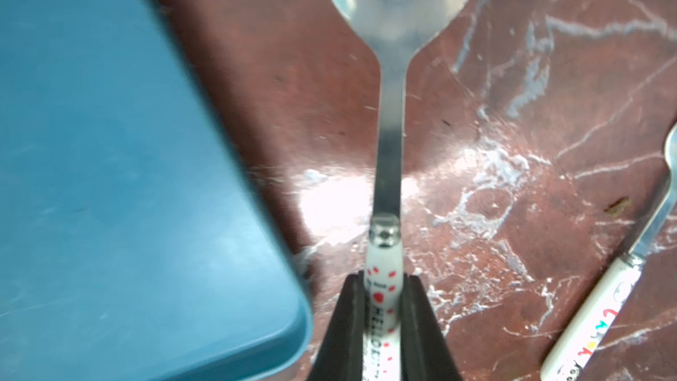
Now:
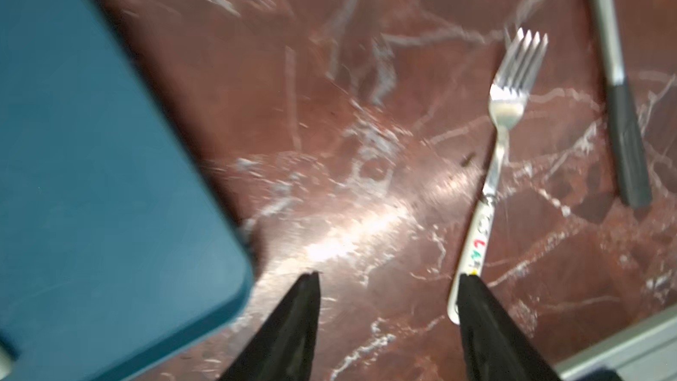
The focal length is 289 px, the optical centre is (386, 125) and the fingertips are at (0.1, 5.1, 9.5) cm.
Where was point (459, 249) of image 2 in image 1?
[573, 308]
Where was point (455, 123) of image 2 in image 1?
[613, 156]
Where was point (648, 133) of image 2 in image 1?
out of view
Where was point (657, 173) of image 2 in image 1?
out of view
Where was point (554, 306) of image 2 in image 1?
[662, 377]
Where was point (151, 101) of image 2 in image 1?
[183, 75]
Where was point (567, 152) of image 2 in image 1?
out of view
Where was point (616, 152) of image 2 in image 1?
out of view
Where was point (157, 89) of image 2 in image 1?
[194, 59]
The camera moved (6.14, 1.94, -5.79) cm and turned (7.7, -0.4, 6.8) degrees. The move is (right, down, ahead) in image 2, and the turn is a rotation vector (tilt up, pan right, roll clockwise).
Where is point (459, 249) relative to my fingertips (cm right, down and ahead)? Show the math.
In image 1: (573, 308)
Lens distortion: small
With the camera's turn undone = (573, 308) rotated by (-7.7, 0.4, -6.8) degrees = (619, 342)
Shift in x = 619 - 459 = 160 px
Pixels from centre = 619 - 386 = 233 px
Depth = (focal length · move right - pixels from centre · move ahead) / shift = (289 · 6.14 - 233 · (-5.79)) / 160 = (1774.46 - (-1349.07)) / 160 = 3123.53 / 160 = 19.5 cm
Right of the camera ≈ 4.9 cm
Down from the camera ≈ 7.8 cm
From the fingertips = (right, down, depth) - fingertips = (4.9, 7.8, 19.5) - (0.1, 5.1, 9.5) = (4.8, 2.7, 10.0) cm
Between the fingers? no
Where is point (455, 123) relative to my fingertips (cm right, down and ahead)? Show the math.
In image 1: (613, 156)
Lens distortion: small
With the camera's turn undone = (613, 156) rotated by (-7.7, 0.4, -6.8) degrees = (625, 168)
Shift in x = 625 - 455 = 170 px
Pixels from centre = 625 - 386 = 239 px
Depth = (focal length · move right - pixels from centre · move ahead) / shift = (289 · 6.14 - 239 · (-5.79)) / 170 = (1774.46 - (-1383.81)) / 170 = 3158.27 / 170 = 18.6 cm
Right of the camera = (x - centre x) · depth / focal length = (455 - 386) · 18.6 / 289 = 4.4 cm
Down from the camera = (y - centre y) · depth / focal length = (123 - 125) · 18.6 / 289 = -0.1 cm
From the fingertips = (right, down, depth) - fingertips = (4.4, -0.1, 18.6) - (0.1, 5.1, 9.5) = (4.3, -5.2, 9.1) cm
Between the fingers? no
